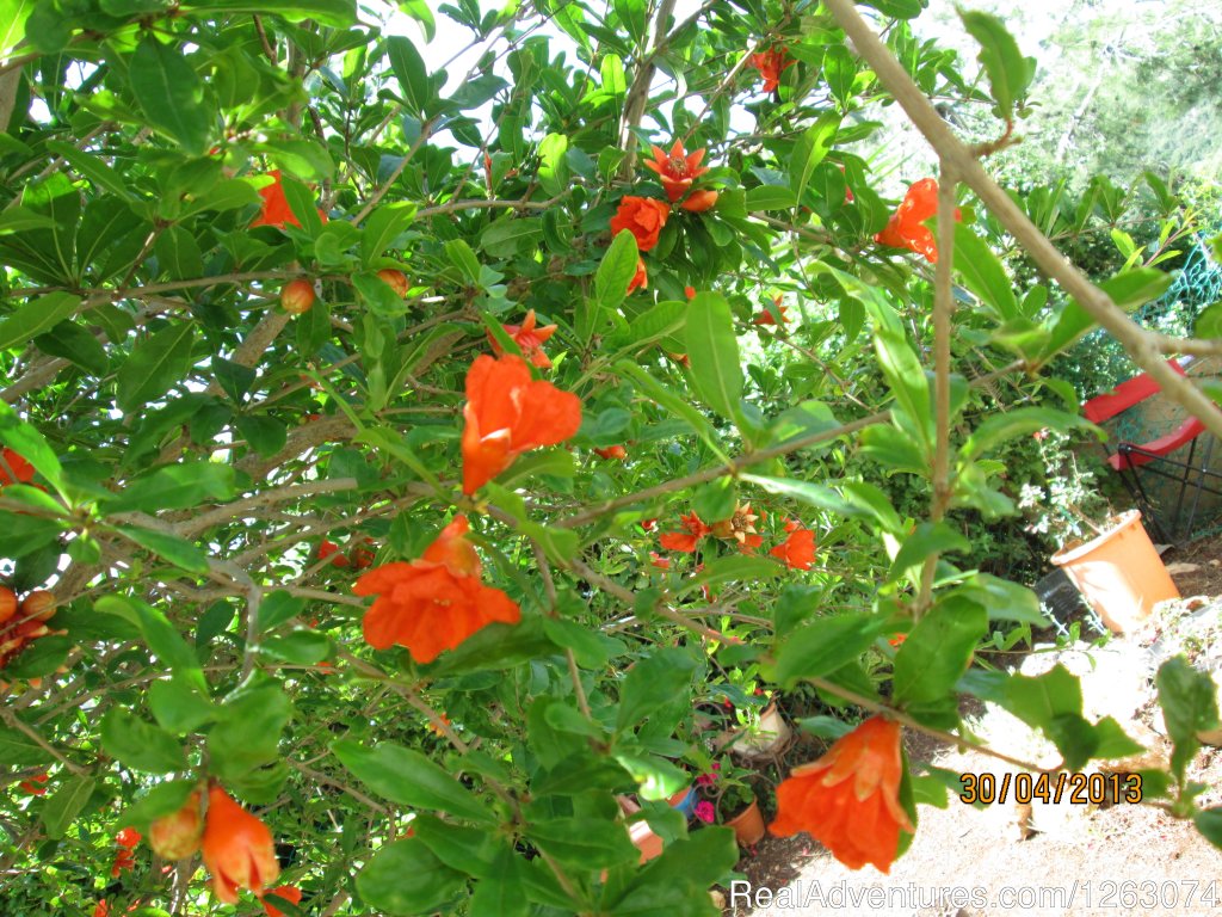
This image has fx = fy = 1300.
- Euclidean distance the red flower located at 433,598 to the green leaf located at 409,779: 5.7cm
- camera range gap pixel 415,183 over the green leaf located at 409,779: 15.6cm
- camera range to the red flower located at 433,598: 41.2cm
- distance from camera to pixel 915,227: 52.8cm
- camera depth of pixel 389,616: 41.8cm
